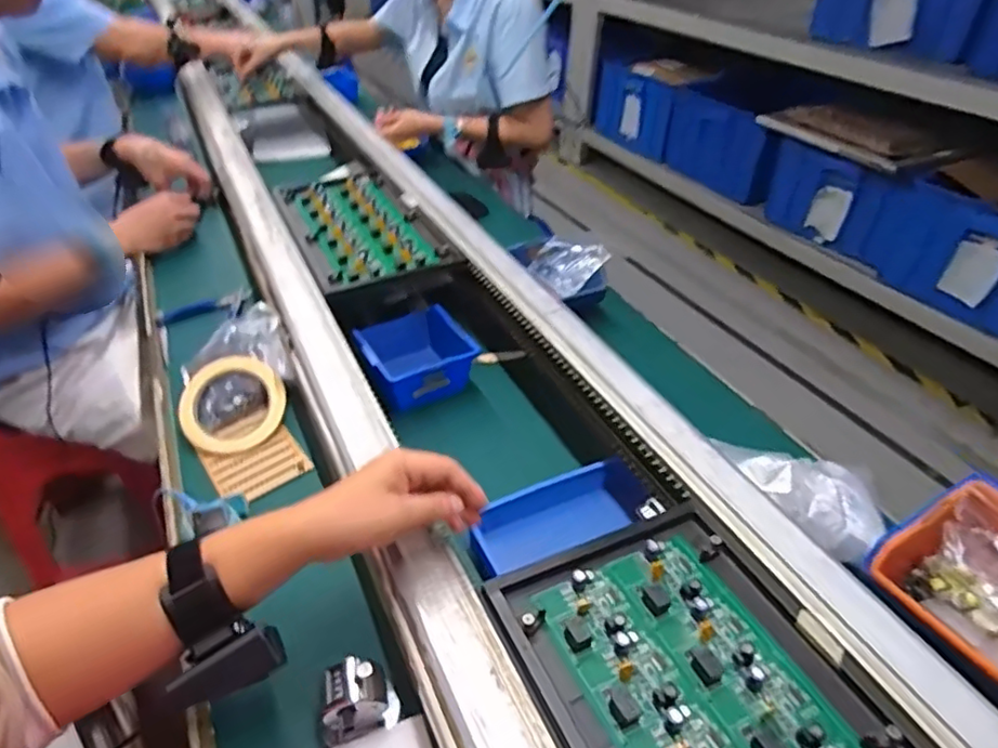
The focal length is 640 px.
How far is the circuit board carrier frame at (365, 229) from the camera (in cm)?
91.7
